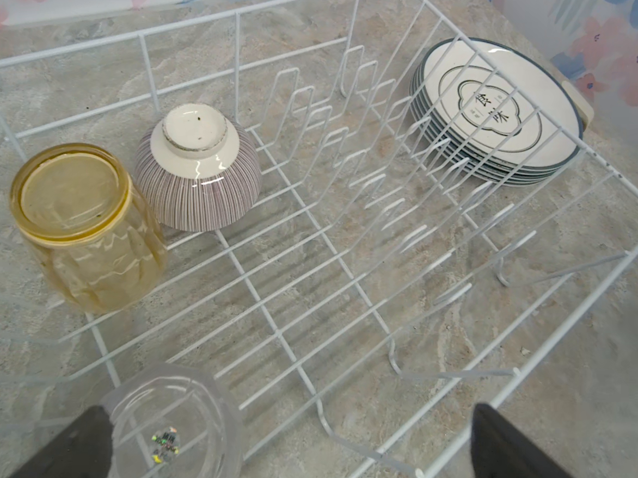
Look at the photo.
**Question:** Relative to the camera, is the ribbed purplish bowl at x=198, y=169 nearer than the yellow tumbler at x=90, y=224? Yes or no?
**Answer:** no

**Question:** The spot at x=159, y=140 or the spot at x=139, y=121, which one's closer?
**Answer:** the spot at x=159, y=140

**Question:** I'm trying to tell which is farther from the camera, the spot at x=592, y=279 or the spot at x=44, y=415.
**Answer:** the spot at x=592, y=279

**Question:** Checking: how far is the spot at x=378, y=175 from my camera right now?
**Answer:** 40.8cm

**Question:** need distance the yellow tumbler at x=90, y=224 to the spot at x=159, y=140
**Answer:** 10.5cm

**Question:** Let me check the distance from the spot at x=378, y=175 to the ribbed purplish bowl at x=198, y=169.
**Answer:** 20.9cm

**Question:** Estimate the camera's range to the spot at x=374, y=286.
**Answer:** 35.1cm

